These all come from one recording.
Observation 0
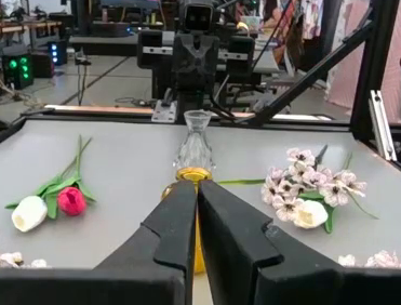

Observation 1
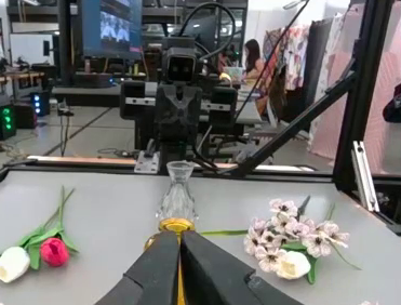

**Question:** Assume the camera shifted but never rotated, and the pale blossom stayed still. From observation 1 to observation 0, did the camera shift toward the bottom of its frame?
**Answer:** Yes

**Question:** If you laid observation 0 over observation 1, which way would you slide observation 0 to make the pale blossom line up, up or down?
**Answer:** Down

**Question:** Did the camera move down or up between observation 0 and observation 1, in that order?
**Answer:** Up

